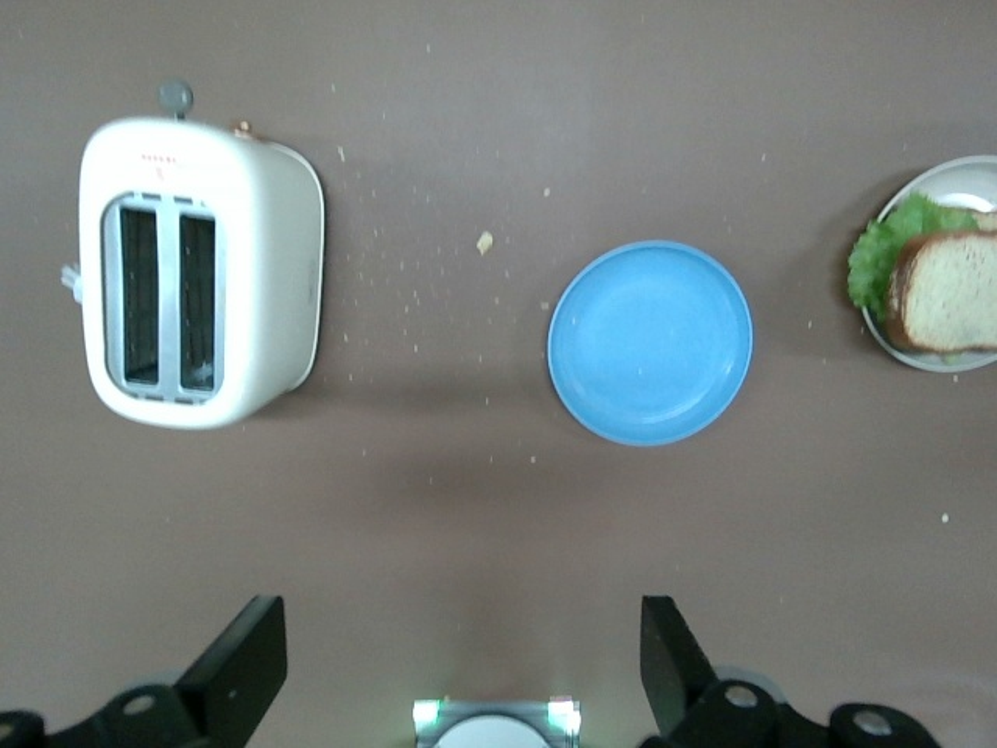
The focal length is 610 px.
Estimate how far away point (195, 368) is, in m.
0.46
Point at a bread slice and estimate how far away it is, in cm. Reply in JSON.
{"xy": [943, 281], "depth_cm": 53.7}
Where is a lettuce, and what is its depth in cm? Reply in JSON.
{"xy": [919, 217], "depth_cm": 54.6}
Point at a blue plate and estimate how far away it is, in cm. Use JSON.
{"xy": [648, 342], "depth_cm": 59.9}
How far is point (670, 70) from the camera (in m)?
0.55
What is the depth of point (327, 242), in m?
0.58
